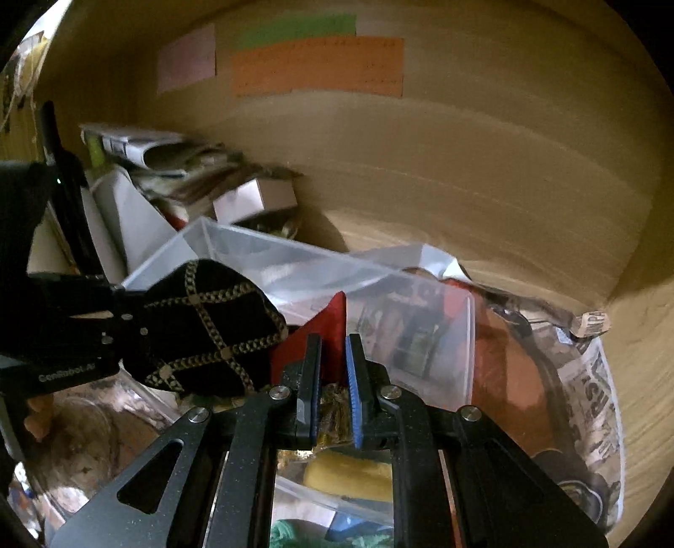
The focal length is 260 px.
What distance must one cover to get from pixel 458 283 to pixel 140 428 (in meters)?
0.35

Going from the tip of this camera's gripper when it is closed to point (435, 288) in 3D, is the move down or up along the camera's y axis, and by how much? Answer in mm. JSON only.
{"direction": "up", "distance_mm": 29}

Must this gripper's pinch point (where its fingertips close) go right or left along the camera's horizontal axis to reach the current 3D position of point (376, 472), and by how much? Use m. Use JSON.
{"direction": "right", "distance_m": 0.024}

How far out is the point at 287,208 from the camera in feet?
0.97

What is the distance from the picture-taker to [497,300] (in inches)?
10.68

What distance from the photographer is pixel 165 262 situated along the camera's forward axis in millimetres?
198

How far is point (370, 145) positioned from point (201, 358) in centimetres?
24.1

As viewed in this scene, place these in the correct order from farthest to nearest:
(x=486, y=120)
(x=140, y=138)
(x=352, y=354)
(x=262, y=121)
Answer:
(x=262, y=121) > (x=140, y=138) > (x=486, y=120) > (x=352, y=354)

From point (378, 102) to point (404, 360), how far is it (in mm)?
242

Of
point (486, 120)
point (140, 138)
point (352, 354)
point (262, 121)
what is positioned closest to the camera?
point (352, 354)

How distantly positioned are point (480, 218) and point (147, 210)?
14.52 inches

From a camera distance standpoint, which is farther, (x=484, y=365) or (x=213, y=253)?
(x=213, y=253)

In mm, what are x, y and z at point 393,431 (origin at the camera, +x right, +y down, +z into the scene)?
(19, 46, 67)

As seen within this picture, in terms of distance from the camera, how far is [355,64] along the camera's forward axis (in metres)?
0.19

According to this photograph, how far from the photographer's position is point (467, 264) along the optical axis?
0.876ft

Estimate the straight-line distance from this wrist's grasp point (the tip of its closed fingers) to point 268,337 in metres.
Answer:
0.07

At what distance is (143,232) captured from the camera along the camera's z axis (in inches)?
9.64

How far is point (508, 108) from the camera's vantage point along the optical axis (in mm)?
153

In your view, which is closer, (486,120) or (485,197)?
(486,120)

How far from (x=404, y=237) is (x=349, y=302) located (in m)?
0.10

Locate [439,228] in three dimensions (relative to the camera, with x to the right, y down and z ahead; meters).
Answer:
(0.119, -0.054, 0.260)

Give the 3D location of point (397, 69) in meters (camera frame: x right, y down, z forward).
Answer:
(0.062, -0.193, 0.176)

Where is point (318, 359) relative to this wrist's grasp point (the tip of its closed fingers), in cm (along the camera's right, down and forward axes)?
(-0.6, -0.5, -3.1)

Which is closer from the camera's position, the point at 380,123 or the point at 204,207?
the point at 380,123

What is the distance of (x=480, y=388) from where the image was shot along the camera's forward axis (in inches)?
7.29

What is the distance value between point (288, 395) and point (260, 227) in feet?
0.76

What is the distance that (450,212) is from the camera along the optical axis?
0.24m
